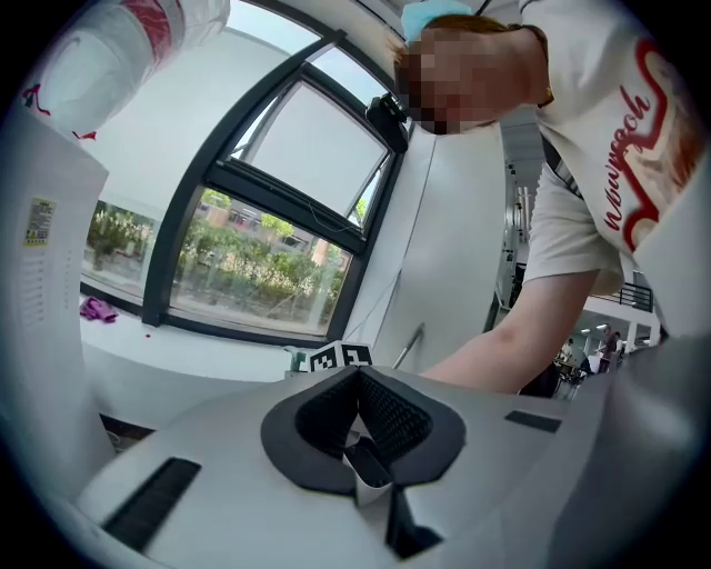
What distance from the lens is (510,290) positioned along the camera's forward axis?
2.310 ft

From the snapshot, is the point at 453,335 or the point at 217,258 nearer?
the point at 453,335

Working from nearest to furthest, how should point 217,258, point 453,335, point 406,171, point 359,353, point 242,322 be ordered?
point 359,353 < point 453,335 < point 217,258 < point 242,322 < point 406,171

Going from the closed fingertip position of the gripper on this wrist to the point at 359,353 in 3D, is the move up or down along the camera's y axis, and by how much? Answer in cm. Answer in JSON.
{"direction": "down", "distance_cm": 5.5}

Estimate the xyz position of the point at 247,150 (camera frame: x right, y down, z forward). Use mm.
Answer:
(-572, -691, 655)

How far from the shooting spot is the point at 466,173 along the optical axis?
63.9 cm

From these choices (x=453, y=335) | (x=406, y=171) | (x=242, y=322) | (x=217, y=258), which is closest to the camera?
(x=453, y=335)

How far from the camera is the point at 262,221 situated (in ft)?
2.429

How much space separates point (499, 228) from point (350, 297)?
2.606ft

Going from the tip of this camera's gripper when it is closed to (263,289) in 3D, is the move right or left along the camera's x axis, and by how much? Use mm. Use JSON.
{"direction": "left", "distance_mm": 488}

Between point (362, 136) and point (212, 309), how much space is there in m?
1.433

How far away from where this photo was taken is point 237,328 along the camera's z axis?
2.223 feet

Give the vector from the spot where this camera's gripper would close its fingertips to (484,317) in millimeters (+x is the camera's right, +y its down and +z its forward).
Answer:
(414, 64, 353)

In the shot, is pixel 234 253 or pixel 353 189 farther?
pixel 353 189

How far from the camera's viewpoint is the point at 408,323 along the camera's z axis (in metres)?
0.679

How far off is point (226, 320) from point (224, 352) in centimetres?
21.8

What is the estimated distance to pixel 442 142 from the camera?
79.7 cm

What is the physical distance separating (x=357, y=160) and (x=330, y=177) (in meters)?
0.263

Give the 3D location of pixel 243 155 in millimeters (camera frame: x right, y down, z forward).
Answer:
(-583, -660, 651)

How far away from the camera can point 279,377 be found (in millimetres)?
548

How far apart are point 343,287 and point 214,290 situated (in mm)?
712

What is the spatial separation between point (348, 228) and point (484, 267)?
690 millimetres

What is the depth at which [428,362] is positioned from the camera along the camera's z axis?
559 millimetres

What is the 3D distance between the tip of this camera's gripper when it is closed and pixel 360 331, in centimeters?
79.7

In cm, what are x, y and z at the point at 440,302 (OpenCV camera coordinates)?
(32.5, 8.2, 59.9)

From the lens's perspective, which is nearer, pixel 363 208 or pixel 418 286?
pixel 418 286

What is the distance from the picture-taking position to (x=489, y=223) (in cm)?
52.2
